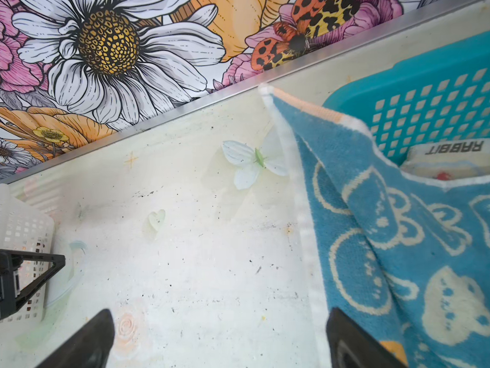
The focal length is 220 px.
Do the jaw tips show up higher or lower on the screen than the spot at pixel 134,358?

Higher.

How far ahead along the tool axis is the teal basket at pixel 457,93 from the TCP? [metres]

Approx. 0.126 m.

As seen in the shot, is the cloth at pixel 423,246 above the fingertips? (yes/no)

Yes.

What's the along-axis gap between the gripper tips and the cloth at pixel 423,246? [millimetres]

Approx. 52 mm.

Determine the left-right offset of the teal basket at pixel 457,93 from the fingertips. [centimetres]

Right 19.2 cm.

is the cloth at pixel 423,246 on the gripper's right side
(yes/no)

Yes.

